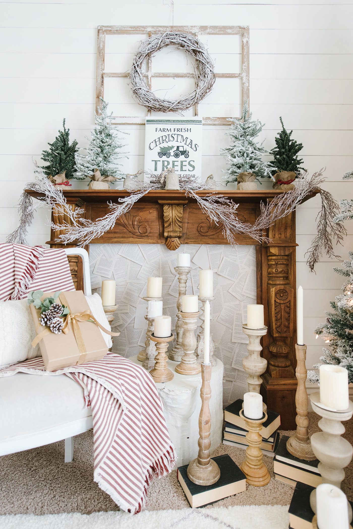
what is distance between the snowy twig garland @ [207, 204] and the kraft paper gift box @ [67, 342]
(in meters) A rough figure will do. Just the number.

1.0

what is distance between the turned wood candle holder @ [204, 460] and the gold ribbon on gift @ [75, 328]
(in meters) A rough figure will do. Just the number.

0.7

what is distance between the hardcover book @ [216, 490] and the point at [255, 67]
(in meters) A rough figure will do. Just the number.

2.2

what is distance between the point at [41, 102] and the point at [148, 413]
(in meters) A rough figure will do. Just the number.

1.9

